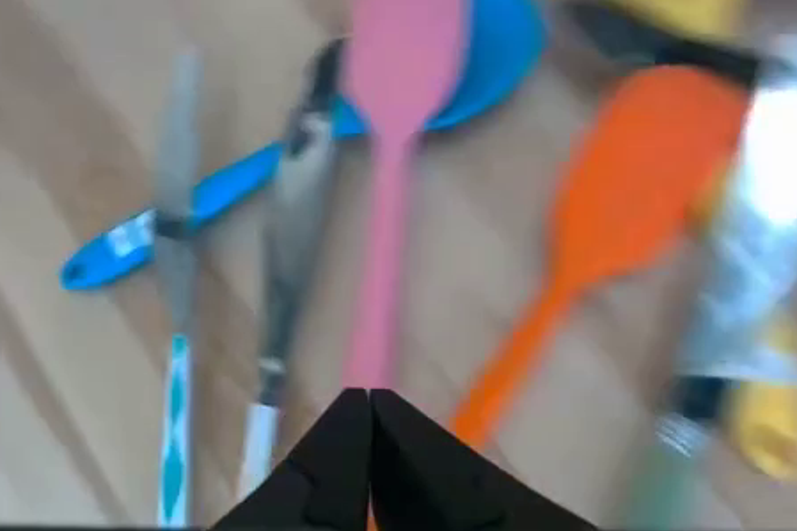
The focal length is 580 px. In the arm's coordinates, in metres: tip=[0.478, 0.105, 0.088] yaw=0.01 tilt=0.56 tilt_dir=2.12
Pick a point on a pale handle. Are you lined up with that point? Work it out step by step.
Pale handle: pixel (174, 494)
Spot straight below the gripper: (430, 395)
Error right in the picture ≈ -0.091 m
Error up in the picture ≈ -0.037 m
Picture right, in the arm's axes = (cos(yaw), sin(yaw)) = (cos(0.01), sin(0.01)) = (1.000, 0.010)
Picture up, in the arm's axes = (-sin(yaw), cos(yaw)) = (-0.010, 1.000)
Move = error right · picture right + error up · picture up = -0.091 · (1.000, 0.010) + (-0.037) · (-0.010, 1.000) = (-0.091, -0.038) m
Target = tip + move = (0.478, 0.105) + (-0.091, -0.038) = (0.387, 0.067) m
Length of the move = √((-0.091)² + (-0.038)²) = 0.099 m
Lined up (within 0.02 m)? 0.099 ≥ 0.02, so no
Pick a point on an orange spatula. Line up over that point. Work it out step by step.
Orange spatula: pixel (671, 116)
Spot straight below the gripper: (430, 395)
Error right in the picture ≈ 0.076 m
Error up in the picture ≈ 0.085 m
Picture right, in the arm's axes = (cos(yaw), sin(yaw)) = (cos(0.01), sin(0.01)) = (1.000, 0.010)
Picture up, in the arm's axes = (-sin(yaw), cos(yaw)) = (-0.010, 1.000)
Move = error right · picture right + error up · picture up = 0.076 · (1.000, 0.010) + 0.085 · (-0.010, 1.000) = (0.075, 0.086) m
Target = tip + move = (0.478, 0.105) + (0.075, 0.086) = (0.553, 0.191) m
Length of the move = √(0.075² + 0.086²) = 0.114 m
Lined up to begin with (within 0.02 m)? 0.114 ≥ 0.02, so no
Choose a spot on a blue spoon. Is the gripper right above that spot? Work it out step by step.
Blue spoon: pixel (510, 34)
Spot straight below the gripper: (430, 395)
Error right in the picture ≈ 0.031 m
Error up in the picture ≈ 0.119 m
Picture right, in the arm's axes = (cos(yaw), sin(yaw)) = (cos(0.01), sin(0.01)) = (1.000, 0.010)
Picture up, in the arm's axes = (-sin(yaw), cos(yaw)) = (-0.010, 1.000)
Move = error right · picture right + error up · picture up = 0.031 · (1.000, 0.010) + 0.119 · (-0.010, 1.000) = (0.030, 0.119) m
Target = tip + move = (0.478, 0.105) + (0.030, 0.119) = (0.508, 0.224) m
Length of the move = √(0.030² + 0.119²) = 0.123 m
Lined up (within 0.02 m)? 0.123 ≥ 0.02, so no
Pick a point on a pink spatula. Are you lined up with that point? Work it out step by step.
Pink spatula: pixel (410, 23)
Spot straight below the gripper: (430, 395)
Error right in the picture ≈ -0.001 m
Error up in the picture ≈ 0.123 m
Picture right, in the arm's axes = (cos(yaw), sin(yaw)) = (cos(0.01), sin(0.01)) = (1.000, 0.010)
Picture up, in the arm's axes = (-sin(yaw), cos(yaw)) = (-0.010, 1.000)
Move = error right · picture right + error up · picture up = -0.001 · (1.000, 0.010) + 0.123 · (-0.010, 1.000) = (-0.002, 0.123) m
Target = tip + move = (0.478, 0.105) + (-0.002, 0.123) = (0.476, 0.228) m
Length of the move = √((-0.002)² + 0.123²) = 0.123 m
Lined up (within 0.02 m)? 0.123 ≥ 0.02, so no
